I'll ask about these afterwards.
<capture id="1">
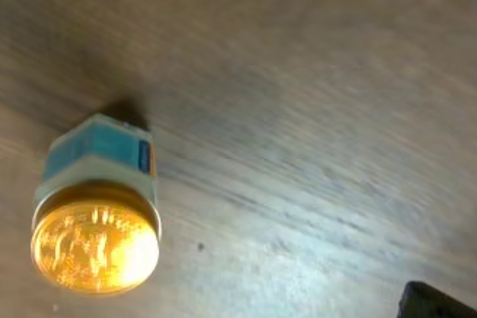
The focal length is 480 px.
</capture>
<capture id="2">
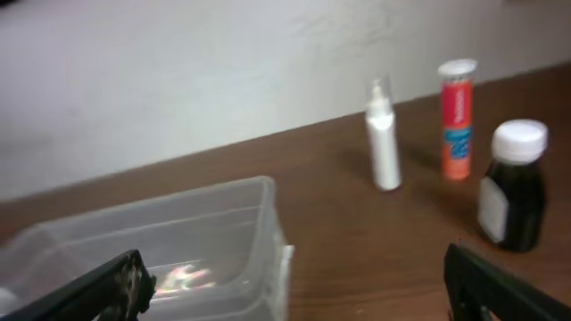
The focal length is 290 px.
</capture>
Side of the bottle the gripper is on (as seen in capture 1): right
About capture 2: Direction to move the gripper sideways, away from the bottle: left.
